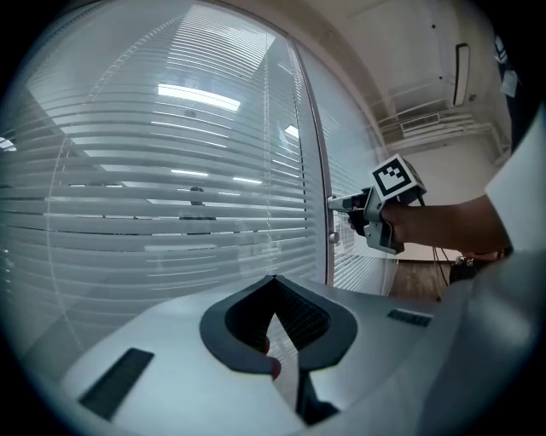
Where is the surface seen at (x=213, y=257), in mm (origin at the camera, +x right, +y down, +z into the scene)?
(-90, 62, 179)

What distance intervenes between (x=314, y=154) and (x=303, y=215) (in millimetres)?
180

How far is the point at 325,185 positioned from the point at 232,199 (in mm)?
248

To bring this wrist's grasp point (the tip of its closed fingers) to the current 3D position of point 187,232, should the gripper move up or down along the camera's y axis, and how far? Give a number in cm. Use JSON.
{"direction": "up", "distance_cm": 3.1}

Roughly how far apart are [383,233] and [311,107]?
0.44 meters

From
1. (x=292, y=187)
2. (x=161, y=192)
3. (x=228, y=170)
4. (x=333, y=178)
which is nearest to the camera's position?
(x=161, y=192)

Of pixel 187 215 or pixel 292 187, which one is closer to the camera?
pixel 187 215

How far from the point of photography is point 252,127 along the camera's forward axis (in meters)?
0.23

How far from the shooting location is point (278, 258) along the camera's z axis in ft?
0.81

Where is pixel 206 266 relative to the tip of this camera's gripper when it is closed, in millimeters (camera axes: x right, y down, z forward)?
(-108, 20, 61)

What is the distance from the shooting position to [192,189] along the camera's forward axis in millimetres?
169

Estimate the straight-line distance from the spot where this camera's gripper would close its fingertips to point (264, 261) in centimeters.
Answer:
12.5

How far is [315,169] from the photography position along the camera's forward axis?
32.4cm

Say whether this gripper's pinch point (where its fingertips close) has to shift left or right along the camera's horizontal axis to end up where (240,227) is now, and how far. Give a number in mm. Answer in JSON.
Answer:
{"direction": "left", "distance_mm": 63}

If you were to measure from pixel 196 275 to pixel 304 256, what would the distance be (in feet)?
0.72

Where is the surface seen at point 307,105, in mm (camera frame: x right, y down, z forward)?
(114, -375, 344)

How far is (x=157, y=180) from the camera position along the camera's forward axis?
0.458 feet

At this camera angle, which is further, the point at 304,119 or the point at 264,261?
the point at 304,119

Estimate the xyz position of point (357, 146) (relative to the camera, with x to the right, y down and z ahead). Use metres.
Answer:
(0.446, -0.371, 0.562)

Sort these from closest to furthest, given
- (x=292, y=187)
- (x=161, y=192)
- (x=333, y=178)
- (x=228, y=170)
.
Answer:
(x=161, y=192) < (x=228, y=170) < (x=292, y=187) < (x=333, y=178)

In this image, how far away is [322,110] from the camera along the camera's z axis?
1.291 feet

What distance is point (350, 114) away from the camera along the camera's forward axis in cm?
59.5

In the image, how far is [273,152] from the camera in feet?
0.85

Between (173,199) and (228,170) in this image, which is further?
(228,170)

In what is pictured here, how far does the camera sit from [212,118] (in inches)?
7.32

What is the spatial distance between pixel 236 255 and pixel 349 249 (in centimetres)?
39.6

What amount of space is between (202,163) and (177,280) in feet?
0.59
